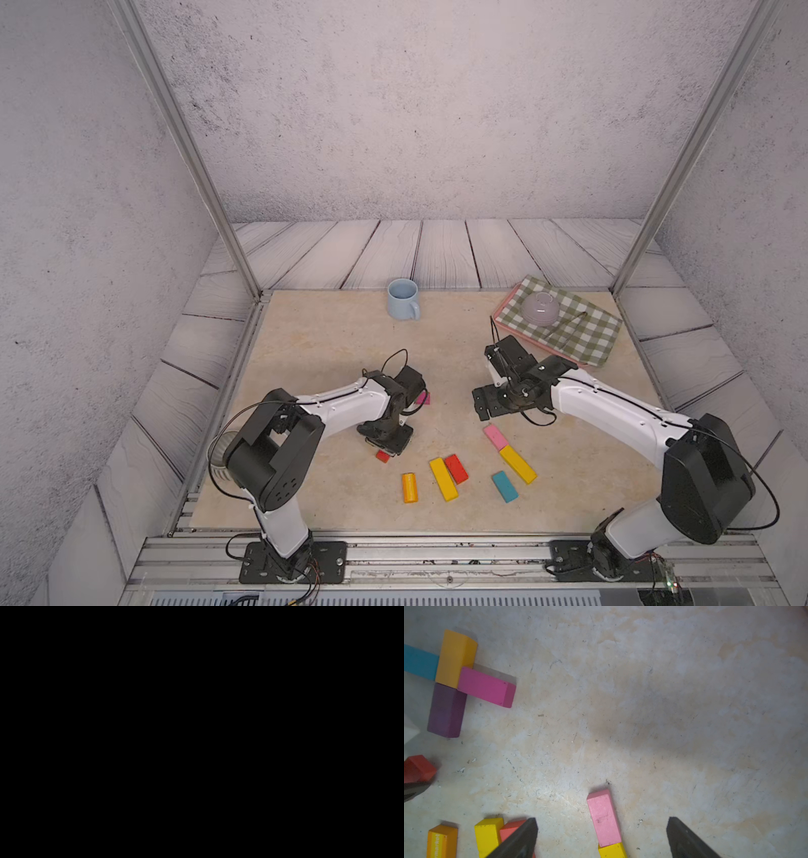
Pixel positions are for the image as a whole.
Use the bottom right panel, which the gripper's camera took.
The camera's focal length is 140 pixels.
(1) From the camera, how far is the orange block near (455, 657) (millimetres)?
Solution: 163
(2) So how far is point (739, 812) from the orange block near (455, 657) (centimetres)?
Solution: 38.1
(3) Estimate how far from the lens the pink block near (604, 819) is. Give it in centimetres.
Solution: 17.1
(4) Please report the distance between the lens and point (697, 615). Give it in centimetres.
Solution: 16.2
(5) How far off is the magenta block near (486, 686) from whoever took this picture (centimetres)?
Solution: 16.5
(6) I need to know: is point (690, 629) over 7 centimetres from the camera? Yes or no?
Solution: Yes.
